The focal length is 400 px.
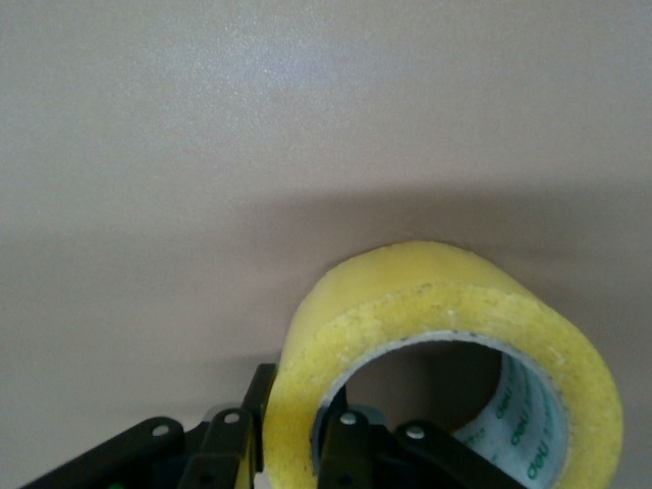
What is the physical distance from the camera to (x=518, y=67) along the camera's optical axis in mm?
135

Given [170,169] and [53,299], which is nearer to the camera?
[170,169]

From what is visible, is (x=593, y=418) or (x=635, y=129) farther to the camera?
(x=635, y=129)

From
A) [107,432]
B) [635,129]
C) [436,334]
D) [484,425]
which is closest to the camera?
[436,334]

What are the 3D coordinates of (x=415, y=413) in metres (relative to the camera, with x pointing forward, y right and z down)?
(0.173, 0.038, 0.074)

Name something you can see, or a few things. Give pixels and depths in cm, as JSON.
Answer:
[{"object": "tape", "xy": [449, 336], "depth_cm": 11.0}]

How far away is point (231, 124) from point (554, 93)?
11.7 cm

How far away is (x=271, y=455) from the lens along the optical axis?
123 millimetres

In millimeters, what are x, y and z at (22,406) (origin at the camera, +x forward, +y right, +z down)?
(195, -152, 80)

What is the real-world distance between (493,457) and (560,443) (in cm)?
3.5

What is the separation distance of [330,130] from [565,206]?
0.092 m

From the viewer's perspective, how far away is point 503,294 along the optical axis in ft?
0.352

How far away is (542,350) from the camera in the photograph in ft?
0.361

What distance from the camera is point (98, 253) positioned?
170mm

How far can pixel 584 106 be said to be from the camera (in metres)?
0.135

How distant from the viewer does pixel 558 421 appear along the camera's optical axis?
0.395ft

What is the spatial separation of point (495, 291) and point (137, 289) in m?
0.145

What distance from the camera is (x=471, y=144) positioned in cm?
14.3
